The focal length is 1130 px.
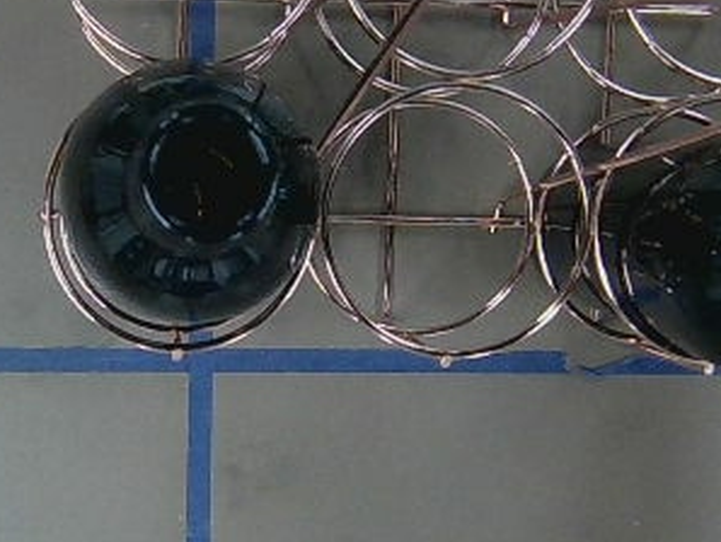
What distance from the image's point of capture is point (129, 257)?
28.7 centimetres

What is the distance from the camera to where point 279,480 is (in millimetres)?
470

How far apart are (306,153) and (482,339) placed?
0.199 m

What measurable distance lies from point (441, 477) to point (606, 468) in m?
0.070

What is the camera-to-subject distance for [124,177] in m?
0.285

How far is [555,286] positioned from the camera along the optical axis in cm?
42.8

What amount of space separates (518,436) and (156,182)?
25.4 centimetres

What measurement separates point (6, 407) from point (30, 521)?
0.049 m

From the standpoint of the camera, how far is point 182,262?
0.291 metres

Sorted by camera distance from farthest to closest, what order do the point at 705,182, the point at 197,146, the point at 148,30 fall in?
1. the point at 148,30
2. the point at 705,182
3. the point at 197,146

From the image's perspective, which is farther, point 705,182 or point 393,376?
point 393,376

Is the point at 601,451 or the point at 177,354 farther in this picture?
the point at 601,451

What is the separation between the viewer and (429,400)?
0.479m

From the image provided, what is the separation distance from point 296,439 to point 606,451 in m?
0.132

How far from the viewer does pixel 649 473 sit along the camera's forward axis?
0.496 meters

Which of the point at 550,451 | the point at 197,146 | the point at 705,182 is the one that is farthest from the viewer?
the point at 550,451

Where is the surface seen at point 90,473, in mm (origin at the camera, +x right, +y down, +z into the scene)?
(-112, 84, 456)

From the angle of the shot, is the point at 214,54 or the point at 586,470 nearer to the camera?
the point at 214,54

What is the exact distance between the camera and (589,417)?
1.609 feet

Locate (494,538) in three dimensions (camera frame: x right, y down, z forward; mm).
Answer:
(57, 114, 486)

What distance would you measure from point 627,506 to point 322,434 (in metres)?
0.134

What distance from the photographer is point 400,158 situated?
0.471 m

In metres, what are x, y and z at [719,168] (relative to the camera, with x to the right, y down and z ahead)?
(0.100, -0.028, 0.335)
